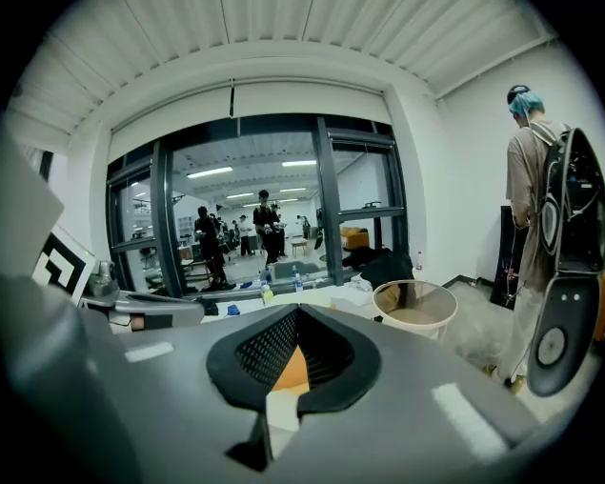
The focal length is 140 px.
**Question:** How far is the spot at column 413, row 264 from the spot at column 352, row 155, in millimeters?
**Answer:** 3406 millimeters

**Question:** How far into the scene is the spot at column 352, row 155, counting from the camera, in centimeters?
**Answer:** 351.9 centimeters

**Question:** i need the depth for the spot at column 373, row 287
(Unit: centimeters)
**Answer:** 115.1 centimeters

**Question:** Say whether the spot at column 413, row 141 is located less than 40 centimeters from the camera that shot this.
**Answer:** No

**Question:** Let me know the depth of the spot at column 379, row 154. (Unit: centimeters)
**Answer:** 150.1 centimeters

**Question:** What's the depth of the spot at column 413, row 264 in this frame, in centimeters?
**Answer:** 138.1 centimeters

